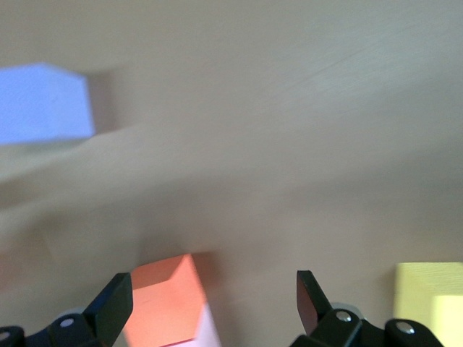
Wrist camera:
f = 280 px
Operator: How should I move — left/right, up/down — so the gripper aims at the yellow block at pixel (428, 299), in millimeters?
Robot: Move 185 millimeters right and 61 millimeters down to align with the yellow block at pixel (428, 299).
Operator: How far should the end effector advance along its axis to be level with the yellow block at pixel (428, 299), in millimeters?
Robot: About 74 millimeters along the axis.
